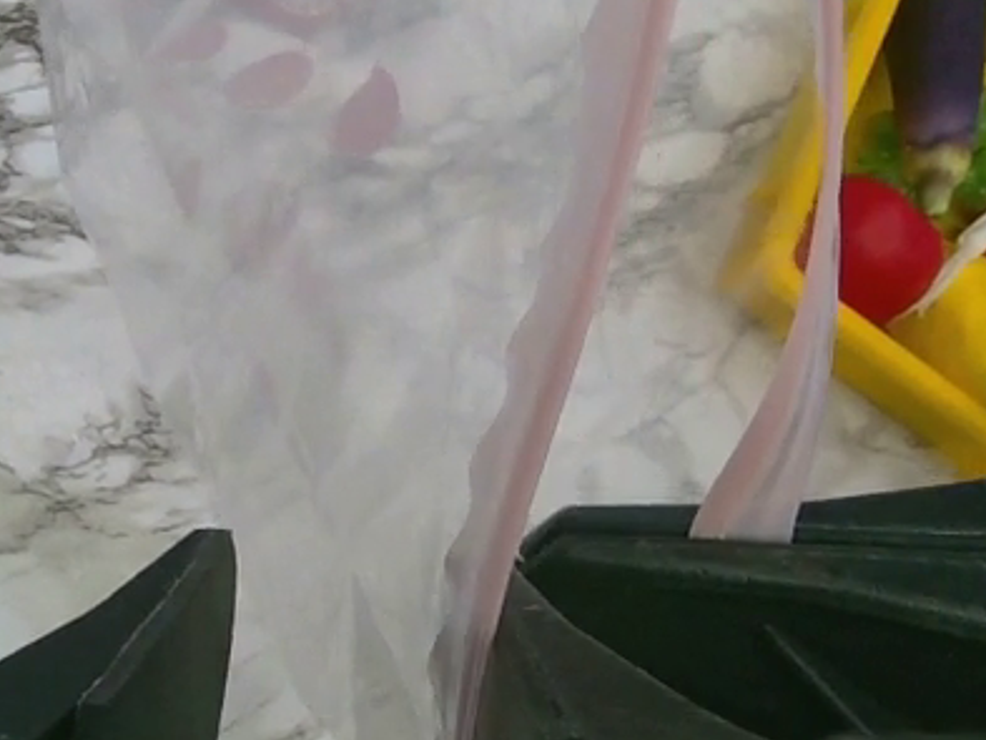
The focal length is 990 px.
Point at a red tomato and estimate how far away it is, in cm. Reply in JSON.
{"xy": [891, 247], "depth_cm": 45.5}
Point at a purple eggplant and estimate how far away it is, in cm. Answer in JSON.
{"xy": [937, 43], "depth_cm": 49.5}
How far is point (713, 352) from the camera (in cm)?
51.1
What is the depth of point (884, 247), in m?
0.455
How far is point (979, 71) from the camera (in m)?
0.493
